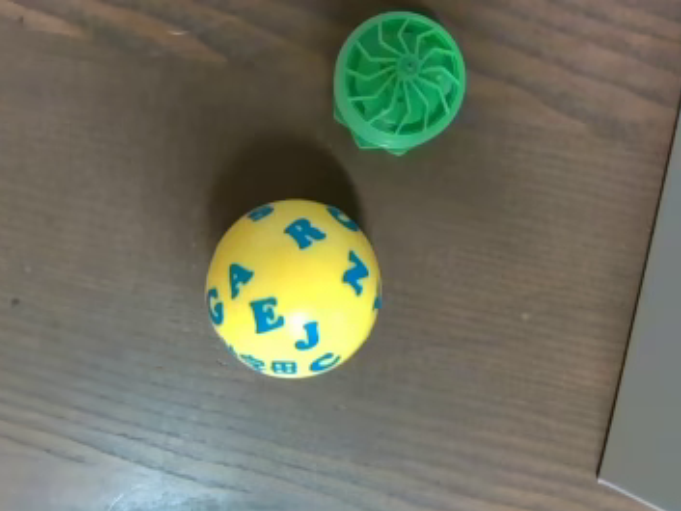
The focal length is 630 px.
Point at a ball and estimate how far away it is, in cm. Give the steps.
Pixel: (296, 286)
Edges: (294, 201), (294, 376)
Size in the image = 376 - 201 = 175 px
Real size: about 6.2 cm
Distance from the camera = focal length * real size / size in the image = 630 * 6.2 / 175 = 22.3 cm
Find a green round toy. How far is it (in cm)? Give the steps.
Pixel: (398, 87)
Edges: (337, 69), (462, 95)
Size in the image = sqrt((462 - 337)^2 + (95 - 69)^2) = 128 px
Real size: about 5.0 cm
Distance from the camera = focal length * real size / size in the image = 630 * 5.0 / 128 = 24.6 cm
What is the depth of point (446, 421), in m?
0.277
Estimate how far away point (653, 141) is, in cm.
27.1
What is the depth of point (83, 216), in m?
0.268
